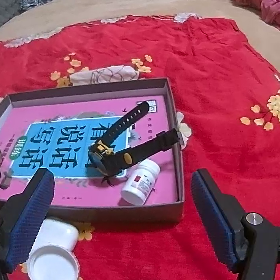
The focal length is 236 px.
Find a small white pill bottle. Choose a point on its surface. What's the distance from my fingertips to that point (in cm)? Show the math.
Where the fingertips would meet: pixel (125, 174), depth ≈ 12.9 cm
Small white pill bottle: pixel (141, 182), depth ≈ 22.8 cm
Forward = object depth - fingertip depth = 22.8 - 12.9 = 9.9 cm
Right of the fingertips ≈ 1.6 cm
Down from the fingertips ≈ 3.6 cm
Straight-line distance = √(forward² + right² + down²) = √(9.9² + 1.6² + 3.6²) = 10.7 cm
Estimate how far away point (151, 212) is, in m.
0.208
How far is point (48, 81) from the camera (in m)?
0.481
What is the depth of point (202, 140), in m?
0.300
